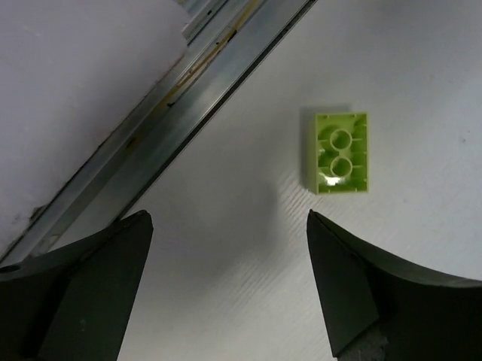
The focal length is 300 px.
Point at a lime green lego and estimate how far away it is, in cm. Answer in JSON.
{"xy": [337, 135], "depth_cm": 17.8}
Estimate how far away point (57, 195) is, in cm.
19.8
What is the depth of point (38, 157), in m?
0.184
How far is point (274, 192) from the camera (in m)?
0.197
